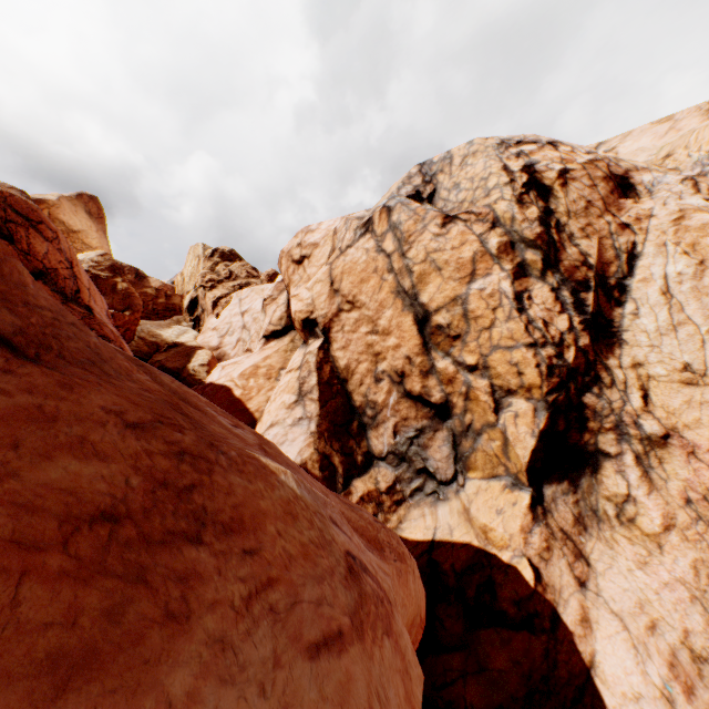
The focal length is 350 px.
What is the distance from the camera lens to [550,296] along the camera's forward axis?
15414mm

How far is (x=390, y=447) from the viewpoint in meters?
18.1

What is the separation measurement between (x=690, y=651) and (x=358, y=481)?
11.7m

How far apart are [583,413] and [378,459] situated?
9.23 m

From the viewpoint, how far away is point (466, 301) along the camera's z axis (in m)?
15.9

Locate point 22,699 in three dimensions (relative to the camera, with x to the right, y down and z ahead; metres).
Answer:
(-0.89, 0.93, 0.95)

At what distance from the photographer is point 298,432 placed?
55.6 ft

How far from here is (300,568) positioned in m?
2.06

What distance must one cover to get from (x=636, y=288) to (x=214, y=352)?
126 feet

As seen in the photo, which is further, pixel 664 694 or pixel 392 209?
pixel 392 209

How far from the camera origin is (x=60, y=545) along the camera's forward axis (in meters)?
1.28

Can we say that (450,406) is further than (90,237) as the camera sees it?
No

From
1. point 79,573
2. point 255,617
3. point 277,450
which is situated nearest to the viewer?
point 79,573

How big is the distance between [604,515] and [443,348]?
897cm

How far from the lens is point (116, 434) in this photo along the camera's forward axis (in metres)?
1.90

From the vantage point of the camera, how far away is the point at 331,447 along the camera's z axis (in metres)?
17.1

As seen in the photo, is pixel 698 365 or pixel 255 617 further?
pixel 698 365

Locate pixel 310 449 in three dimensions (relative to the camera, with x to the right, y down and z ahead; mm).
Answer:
(-1990, 4308, 16125)

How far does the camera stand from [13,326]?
80.8 inches

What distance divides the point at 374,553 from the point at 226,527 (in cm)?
496

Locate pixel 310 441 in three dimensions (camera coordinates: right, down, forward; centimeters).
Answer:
(-203, 403, 1644)

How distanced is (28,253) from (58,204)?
38.3 metres

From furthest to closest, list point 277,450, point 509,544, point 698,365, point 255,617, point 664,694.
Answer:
point 698,365
point 509,544
point 664,694
point 277,450
point 255,617
